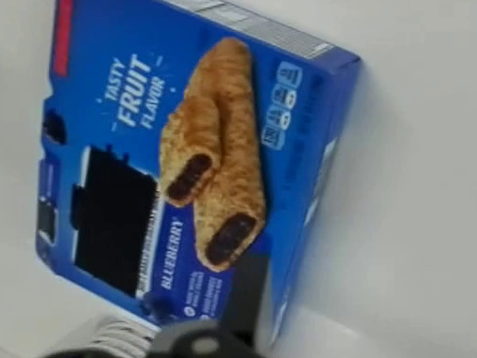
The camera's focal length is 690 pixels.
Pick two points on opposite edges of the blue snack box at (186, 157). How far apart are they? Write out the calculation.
True span ≈ 16.3 cm
Opposite edges: (43, 113), (318, 198)
Span in pixels = √((318 − 43)² + (198 − 113)²) = 288 px
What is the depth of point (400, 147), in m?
0.361
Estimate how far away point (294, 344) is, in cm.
43.6
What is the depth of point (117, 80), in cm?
35.5
